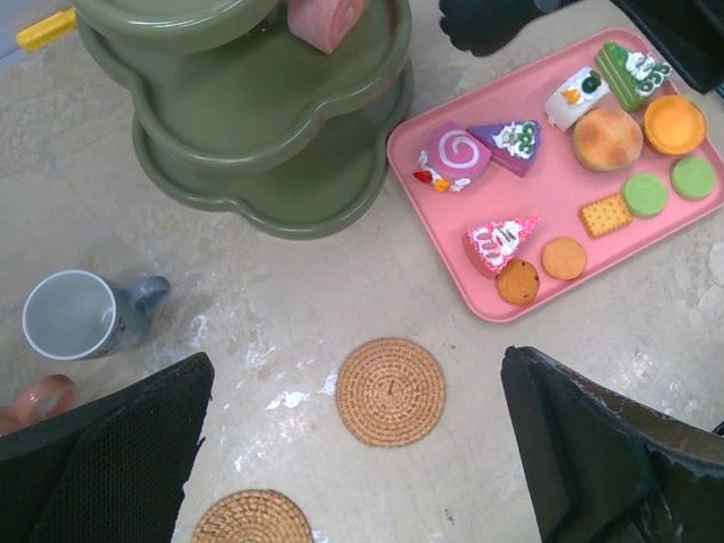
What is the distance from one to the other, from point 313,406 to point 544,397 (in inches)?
14.01

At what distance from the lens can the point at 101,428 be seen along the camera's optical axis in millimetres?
90

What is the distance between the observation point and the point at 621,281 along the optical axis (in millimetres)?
462

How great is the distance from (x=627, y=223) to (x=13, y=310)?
592 mm

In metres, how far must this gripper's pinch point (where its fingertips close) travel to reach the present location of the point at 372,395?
0.308

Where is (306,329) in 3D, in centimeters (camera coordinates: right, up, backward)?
(-5.2, -5.5, -45.9)

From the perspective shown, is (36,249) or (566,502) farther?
(36,249)

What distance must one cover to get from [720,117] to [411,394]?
1.438 feet

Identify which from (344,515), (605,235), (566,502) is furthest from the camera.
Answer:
(605,235)

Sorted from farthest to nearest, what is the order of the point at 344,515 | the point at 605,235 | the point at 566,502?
the point at 605,235
the point at 344,515
the point at 566,502

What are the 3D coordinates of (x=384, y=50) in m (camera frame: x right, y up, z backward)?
(0.017, 0.162, -0.356)

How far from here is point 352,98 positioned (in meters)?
0.346

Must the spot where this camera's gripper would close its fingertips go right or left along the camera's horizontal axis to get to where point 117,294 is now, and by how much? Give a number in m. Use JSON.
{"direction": "left", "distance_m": 0.189}

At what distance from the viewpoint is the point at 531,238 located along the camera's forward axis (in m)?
0.469

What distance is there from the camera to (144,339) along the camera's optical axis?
460mm

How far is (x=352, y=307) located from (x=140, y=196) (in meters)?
0.233

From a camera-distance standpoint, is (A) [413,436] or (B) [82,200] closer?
(A) [413,436]

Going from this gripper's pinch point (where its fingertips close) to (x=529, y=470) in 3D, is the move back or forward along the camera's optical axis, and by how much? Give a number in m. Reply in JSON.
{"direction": "back", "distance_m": 0.023}

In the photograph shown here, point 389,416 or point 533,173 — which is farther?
point 533,173

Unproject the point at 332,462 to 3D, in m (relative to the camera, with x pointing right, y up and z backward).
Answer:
(-0.026, -0.171, -0.436)

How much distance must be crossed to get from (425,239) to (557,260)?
5.05 inches

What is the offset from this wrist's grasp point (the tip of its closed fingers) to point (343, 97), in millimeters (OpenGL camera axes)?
(-14, 149, -197)

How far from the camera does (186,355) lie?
45.6cm

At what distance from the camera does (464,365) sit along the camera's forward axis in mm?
450

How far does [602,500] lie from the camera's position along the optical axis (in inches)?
3.32

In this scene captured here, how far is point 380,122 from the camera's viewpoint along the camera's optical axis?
49.1cm

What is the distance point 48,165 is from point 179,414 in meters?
0.474
